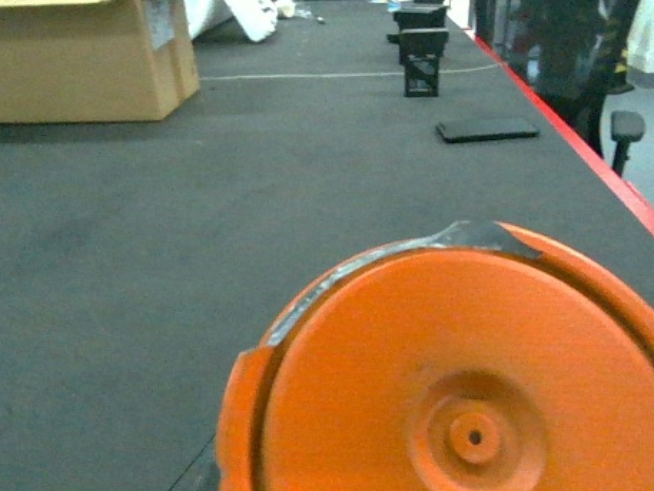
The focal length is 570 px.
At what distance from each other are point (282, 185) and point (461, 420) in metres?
0.820

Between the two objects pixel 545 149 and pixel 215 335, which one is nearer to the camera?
pixel 215 335

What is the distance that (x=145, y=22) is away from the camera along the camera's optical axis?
1.108 m

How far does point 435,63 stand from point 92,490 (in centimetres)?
107.4

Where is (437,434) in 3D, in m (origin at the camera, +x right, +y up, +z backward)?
(0.014, -0.023, -0.070)

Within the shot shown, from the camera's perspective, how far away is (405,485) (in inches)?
2.69

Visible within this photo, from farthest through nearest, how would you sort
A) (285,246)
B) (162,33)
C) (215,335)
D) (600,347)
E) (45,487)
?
(162,33) → (285,246) → (215,335) → (45,487) → (600,347)

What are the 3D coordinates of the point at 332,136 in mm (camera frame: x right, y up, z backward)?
(11, 199, -1062)

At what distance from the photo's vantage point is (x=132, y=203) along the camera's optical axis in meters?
0.842

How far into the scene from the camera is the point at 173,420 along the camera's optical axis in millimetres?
460

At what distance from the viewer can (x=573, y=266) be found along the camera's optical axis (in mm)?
69

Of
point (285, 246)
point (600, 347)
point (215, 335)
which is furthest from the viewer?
point (285, 246)

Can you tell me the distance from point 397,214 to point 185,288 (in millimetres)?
301

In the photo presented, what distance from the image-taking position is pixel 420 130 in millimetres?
1065

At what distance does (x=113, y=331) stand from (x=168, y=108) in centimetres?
76.5

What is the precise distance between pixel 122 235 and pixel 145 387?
0.313 m

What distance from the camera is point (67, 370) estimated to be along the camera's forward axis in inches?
20.45

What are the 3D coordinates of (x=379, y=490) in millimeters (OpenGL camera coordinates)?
(6, -30, -68)

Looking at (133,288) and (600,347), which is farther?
(133,288)

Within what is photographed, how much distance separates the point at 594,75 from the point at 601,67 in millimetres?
28

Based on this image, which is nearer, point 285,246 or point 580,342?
point 580,342

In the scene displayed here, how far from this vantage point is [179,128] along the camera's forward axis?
114.8cm

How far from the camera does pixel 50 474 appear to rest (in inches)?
16.46
